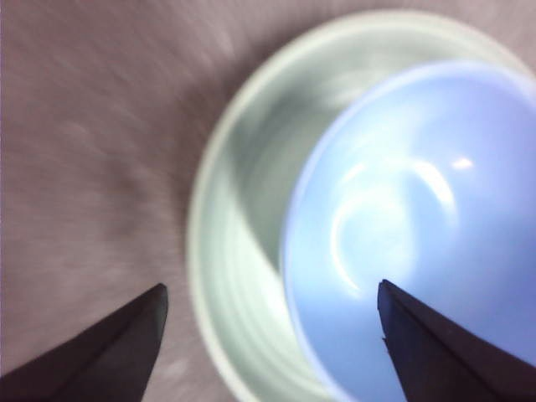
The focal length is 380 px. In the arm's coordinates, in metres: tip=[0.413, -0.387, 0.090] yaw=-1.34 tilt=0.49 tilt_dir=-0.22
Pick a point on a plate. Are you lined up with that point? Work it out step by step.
Plate: pixel (266, 133)
Going straight down, the gripper lands at: (251, 275)
Gap right in the image ≈ 0.006 m
Gap up in the image ≈ 0.063 m
Image right, in the arm's axes = (cos(yaw), sin(yaw)) = (cos(-1.34), sin(-1.34)) = (0.229, -0.973)
Image up, in the arm's axes = (-sin(yaw), cos(yaw)) = (0.973, 0.229)
Move = gap right × image right + gap up × image up = 0.006 × (0.229, -0.973) + 0.063 × (0.973, 0.229) = (0.063, 0.009) m
New position = tip + move = (0.413, -0.387) + (0.063, 0.009) = (0.476, -0.378) m
Distance to move = √(0.063² + 0.009²) = 0.064 m
Lined up (within 0.02 m)? 0.064 ≥ 0.02, so no
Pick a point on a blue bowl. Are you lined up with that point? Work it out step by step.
Blue bowl: pixel (414, 196)
Going straight down, the gripper lands at: (251, 275)
Gap right in the image ≈ 0.084 m
Gap up in the image ≈ 0.037 m
Image right, in the arm's axes = (cos(yaw), sin(yaw)) = (cos(-1.34), sin(-1.34)) = (0.229, -0.973)
Image up, in the arm's axes = (-sin(yaw), cos(yaw)) = (0.973, 0.229)
Move = gap right × image right + gap up × image up = 0.084 × (0.229, -0.973) + 0.037 × (0.973, 0.229) = (0.055, -0.073) m
New position = tip + move = (0.413, -0.387) + (0.055, -0.073) = (0.468, -0.460) m
Distance to move = √(0.055² + (-0.073)²) = 0.091 m
Lined up (within 0.02 m)? 0.091 ≥ 0.02, so no
